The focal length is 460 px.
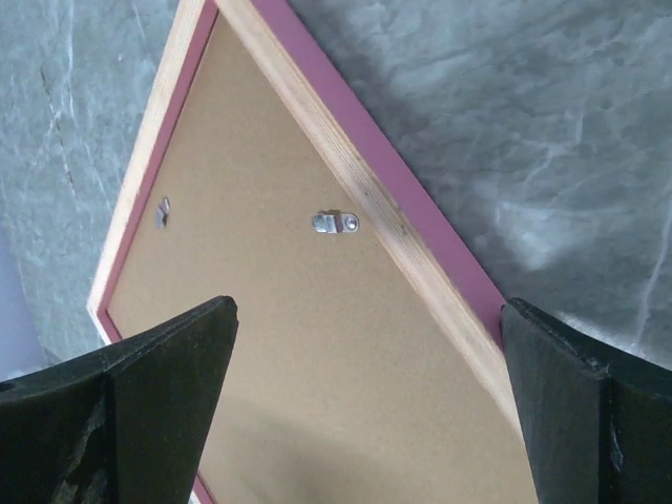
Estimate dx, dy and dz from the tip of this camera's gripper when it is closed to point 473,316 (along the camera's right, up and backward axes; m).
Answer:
(0.036, -0.004, -0.002)

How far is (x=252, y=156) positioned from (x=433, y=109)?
99 millimetres

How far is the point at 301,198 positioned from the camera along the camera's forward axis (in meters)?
0.205

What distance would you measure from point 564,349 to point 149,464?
3.61 inches

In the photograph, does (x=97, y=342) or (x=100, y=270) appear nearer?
(x=100, y=270)

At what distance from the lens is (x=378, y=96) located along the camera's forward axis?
0.567 feet

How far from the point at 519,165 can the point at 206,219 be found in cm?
18.4

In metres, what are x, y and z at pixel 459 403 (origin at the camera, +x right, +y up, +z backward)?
(0.048, -0.059, -0.173)

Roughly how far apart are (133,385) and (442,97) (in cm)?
12.6

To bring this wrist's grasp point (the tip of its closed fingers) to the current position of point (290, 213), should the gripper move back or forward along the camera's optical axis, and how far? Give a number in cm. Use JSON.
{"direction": "forward", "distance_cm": 6.5}

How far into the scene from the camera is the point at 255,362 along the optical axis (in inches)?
10.83

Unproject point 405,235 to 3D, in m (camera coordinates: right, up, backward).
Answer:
(0.025, 0.006, -0.161)

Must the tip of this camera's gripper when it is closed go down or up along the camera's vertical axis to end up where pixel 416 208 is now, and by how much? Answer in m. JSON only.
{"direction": "up", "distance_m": 0.034}

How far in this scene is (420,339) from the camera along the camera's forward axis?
0.584ft

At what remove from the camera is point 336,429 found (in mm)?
236

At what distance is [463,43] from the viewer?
0.144 m

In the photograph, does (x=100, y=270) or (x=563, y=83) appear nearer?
(x=563, y=83)

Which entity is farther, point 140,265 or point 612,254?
point 140,265

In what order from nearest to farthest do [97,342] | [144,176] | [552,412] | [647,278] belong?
[552,412], [647,278], [144,176], [97,342]

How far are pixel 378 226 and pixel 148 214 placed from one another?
8.24 inches

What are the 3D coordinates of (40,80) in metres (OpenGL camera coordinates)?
(-0.240, 0.141, -0.397)

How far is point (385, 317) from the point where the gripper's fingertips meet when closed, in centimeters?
4.2

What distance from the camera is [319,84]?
17.2 cm

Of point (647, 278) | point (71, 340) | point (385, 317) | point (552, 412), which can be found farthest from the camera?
point (71, 340)

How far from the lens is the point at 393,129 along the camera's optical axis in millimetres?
172

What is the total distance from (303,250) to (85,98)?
9.48 inches

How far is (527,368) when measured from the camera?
0.380ft
